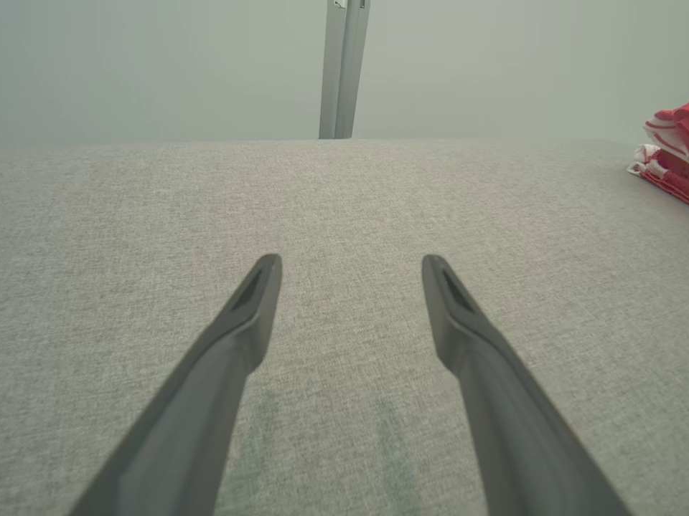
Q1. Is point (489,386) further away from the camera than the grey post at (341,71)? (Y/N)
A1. N.

